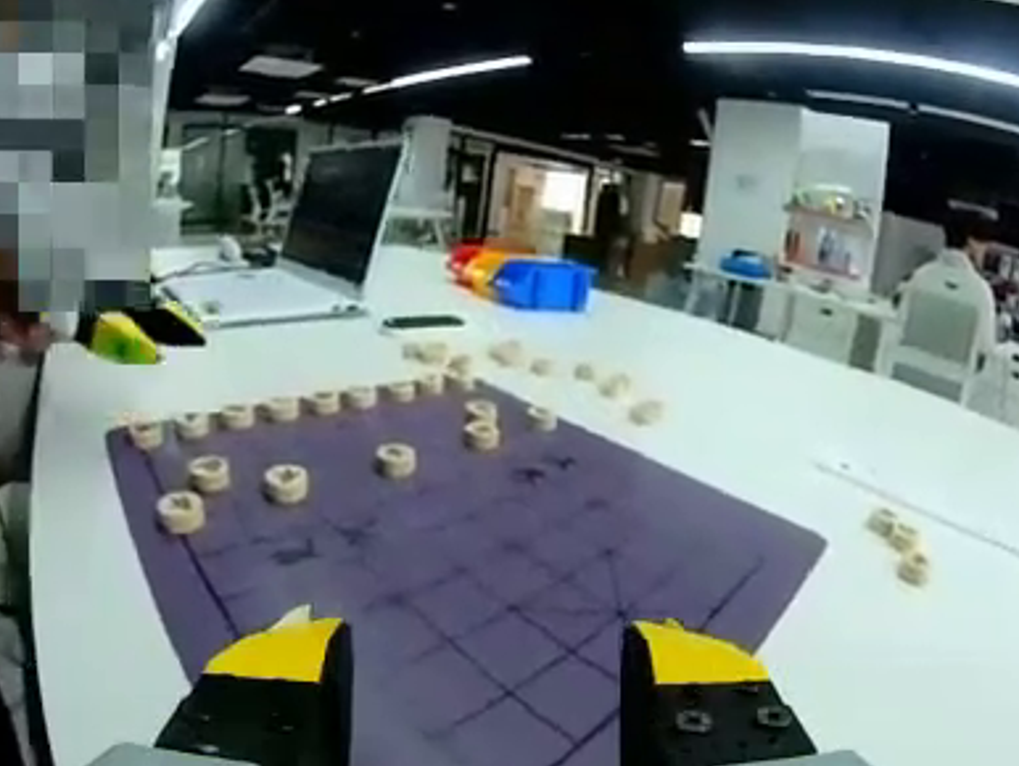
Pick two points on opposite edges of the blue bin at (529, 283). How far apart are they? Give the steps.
True size ≈ 18.6 cm
Edge pixels: (492, 285), (590, 285)
Size in the image = 590 − 492 = 98 px
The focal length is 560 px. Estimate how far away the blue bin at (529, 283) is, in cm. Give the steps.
Depth = focal length × true size / size in the image = 560 × 18.6 / 98 = 106.3 cm
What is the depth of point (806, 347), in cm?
274.9
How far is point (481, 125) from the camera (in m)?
5.381
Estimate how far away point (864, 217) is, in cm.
311.2
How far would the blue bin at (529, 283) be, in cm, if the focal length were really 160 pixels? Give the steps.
Depth = focal length × true size / size in the image = 160 × 18.6 / 98 = 30.4 cm
